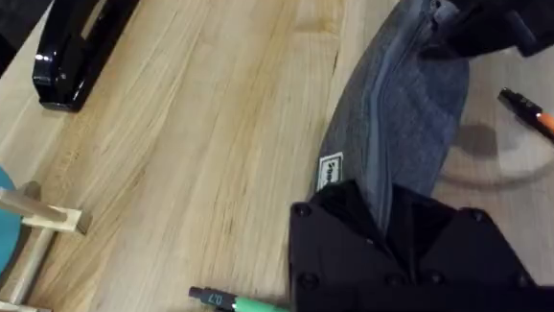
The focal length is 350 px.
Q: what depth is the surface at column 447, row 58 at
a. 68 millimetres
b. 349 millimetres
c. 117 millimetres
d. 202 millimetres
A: d
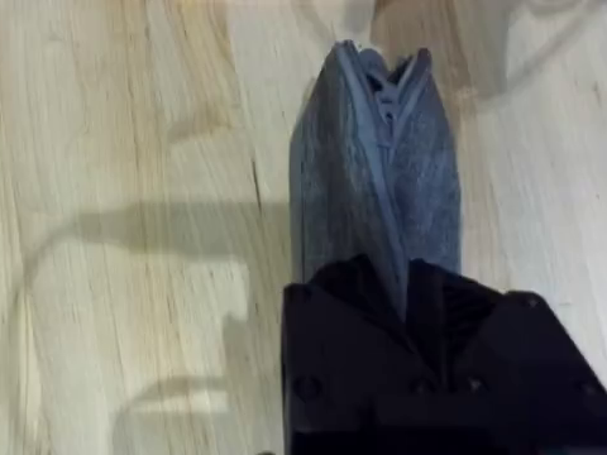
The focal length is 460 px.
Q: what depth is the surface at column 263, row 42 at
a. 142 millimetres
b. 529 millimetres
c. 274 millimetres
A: c
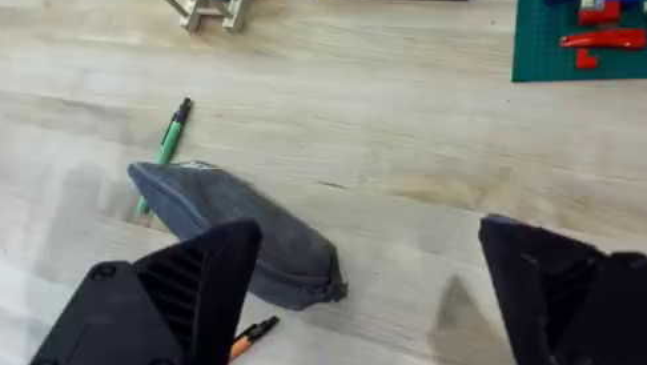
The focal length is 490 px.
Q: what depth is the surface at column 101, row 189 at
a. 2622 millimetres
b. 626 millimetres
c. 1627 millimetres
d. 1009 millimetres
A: b
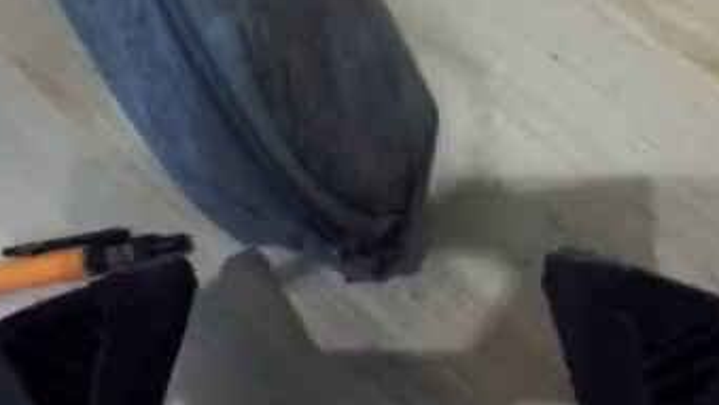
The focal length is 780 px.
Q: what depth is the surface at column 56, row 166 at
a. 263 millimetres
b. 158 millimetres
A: a
